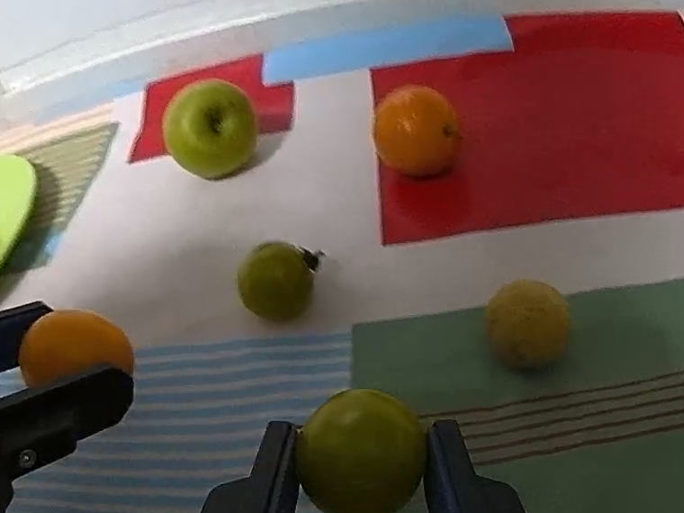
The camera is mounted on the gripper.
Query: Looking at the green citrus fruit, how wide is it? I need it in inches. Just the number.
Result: 1.1
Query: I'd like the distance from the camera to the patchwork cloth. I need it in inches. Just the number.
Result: 8.6
